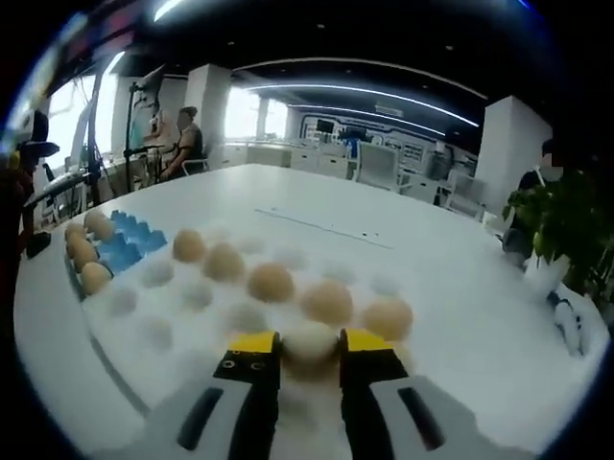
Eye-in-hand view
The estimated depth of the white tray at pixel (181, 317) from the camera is 0.13 m.
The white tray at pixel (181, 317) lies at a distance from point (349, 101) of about 6.92 m.
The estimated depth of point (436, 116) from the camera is 4.34 m.
